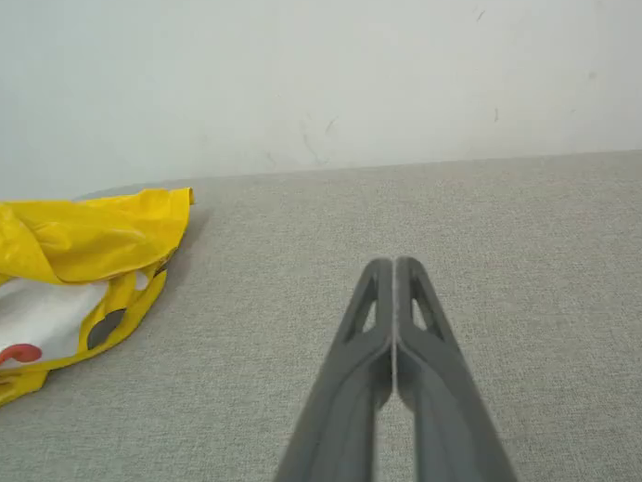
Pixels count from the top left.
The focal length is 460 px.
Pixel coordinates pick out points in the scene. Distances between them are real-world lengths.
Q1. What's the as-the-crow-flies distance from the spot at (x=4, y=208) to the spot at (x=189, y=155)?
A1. 401 millimeters.

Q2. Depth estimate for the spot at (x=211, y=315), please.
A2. 330 millimeters.

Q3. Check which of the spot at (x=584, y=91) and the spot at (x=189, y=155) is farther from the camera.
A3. The spot at (x=189, y=155).

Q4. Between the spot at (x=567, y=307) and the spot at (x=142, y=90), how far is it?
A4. 580 millimeters.

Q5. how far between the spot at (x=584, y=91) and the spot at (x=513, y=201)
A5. 299 millimeters.

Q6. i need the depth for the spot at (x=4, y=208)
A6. 299 millimeters.

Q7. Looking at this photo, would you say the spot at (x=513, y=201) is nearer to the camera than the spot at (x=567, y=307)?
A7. No.

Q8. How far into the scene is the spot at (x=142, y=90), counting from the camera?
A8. 634 millimeters.

